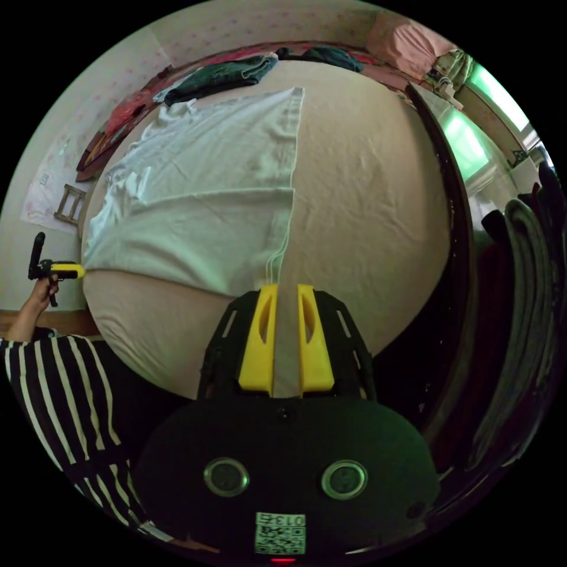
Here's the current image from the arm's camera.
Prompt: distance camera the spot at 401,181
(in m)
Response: It's roughly 0.161 meters from the lens.

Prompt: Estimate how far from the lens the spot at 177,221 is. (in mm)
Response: Maybe 189 millimeters.

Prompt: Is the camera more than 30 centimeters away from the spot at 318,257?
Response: no

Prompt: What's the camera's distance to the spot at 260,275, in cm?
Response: Close to 17.5 centimeters.

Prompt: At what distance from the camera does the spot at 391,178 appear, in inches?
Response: Roughly 6.4 inches from the viewpoint.

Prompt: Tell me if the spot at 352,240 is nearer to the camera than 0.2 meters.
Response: yes

